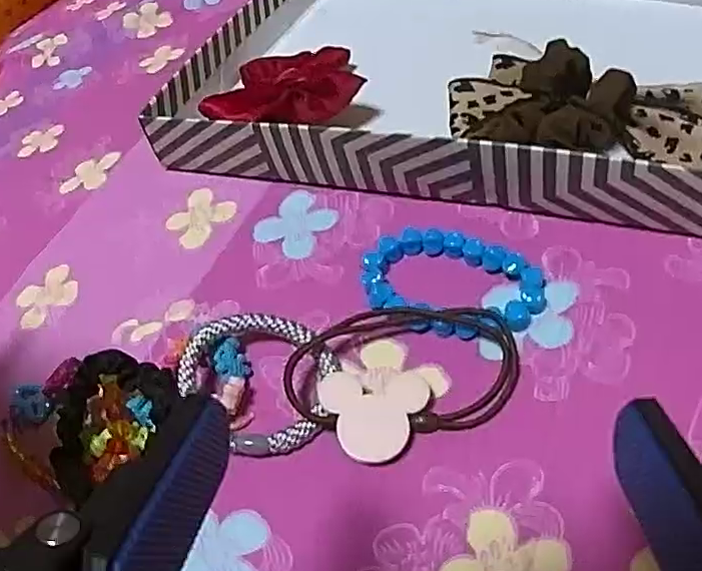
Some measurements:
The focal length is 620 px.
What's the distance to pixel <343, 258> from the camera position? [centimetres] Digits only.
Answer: 25.6
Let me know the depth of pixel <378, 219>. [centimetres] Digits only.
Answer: 26.7
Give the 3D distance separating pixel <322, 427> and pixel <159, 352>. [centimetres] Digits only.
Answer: 8.3
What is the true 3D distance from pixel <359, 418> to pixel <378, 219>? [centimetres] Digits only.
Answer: 10.1
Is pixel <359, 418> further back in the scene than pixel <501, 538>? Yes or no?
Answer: yes
